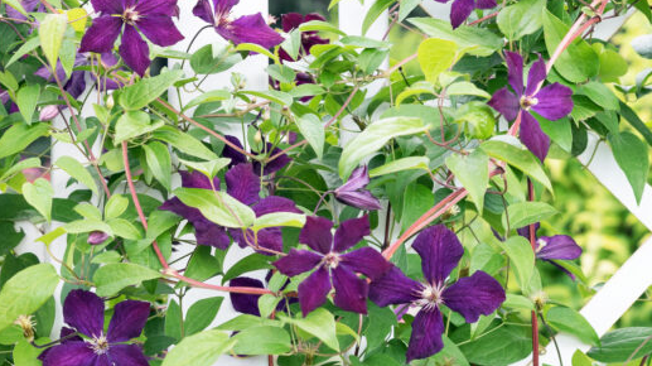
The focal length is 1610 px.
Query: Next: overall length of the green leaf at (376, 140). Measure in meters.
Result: 0.08 m
